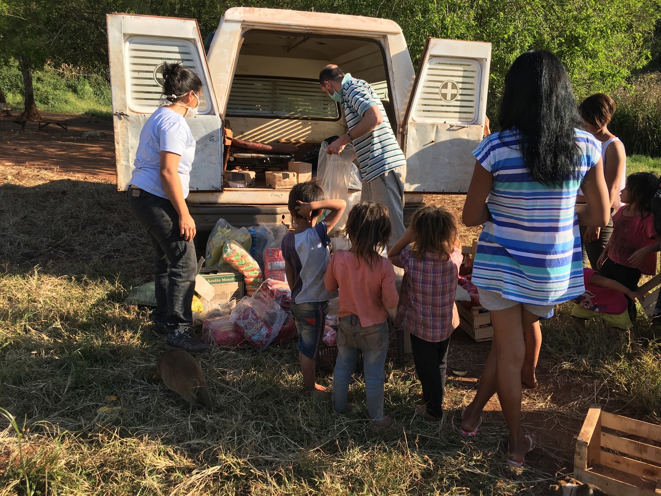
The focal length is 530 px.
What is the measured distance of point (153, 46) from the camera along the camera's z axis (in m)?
4.27

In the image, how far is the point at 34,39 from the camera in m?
11.8

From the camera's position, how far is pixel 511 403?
8.29 ft

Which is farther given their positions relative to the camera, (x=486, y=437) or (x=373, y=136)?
(x=373, y=136)

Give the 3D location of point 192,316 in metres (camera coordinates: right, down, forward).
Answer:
(-1.04, 0.52, 4.00)

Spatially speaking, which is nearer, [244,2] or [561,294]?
[561,294]

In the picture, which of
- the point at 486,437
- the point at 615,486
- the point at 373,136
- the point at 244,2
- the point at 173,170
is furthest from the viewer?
the point at 244,2

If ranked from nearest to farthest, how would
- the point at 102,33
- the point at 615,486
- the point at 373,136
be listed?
the point at 615,486
the point at 373,136
the point at 102,33

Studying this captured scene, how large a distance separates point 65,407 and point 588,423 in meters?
2.74

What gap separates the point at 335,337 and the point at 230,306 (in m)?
1.08

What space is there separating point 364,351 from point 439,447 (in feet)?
2.02

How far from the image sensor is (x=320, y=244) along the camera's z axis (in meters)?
3.07

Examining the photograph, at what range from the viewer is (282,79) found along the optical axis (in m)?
8.84

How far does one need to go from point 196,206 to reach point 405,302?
100 inches

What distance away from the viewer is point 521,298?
7.70 ft

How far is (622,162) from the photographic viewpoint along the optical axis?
3.91 m

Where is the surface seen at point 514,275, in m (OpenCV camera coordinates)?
(0.82, 0.12, 2.37)

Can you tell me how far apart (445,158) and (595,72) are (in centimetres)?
445

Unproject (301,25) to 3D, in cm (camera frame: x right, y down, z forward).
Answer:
(-25, -196, 470)

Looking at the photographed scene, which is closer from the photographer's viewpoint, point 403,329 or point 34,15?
point 403,329

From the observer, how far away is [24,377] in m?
3.19

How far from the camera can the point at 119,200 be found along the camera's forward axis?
7.51 metres

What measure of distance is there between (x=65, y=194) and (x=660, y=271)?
23.7 feet
